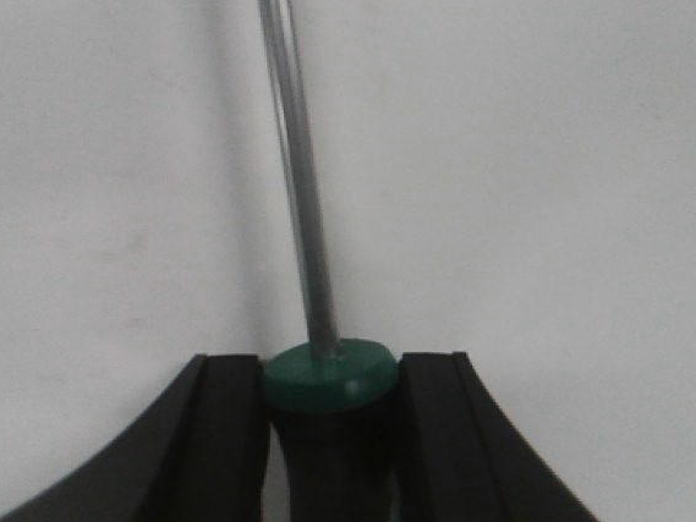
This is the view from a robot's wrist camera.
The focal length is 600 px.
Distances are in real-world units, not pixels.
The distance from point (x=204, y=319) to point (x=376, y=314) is 3.7 cm.
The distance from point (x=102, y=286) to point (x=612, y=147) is 11.5 cm.
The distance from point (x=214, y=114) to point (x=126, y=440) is 6.5 cm.
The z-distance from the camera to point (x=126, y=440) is 8.1 cm.
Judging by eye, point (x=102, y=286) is 11.8 cm from the camera.
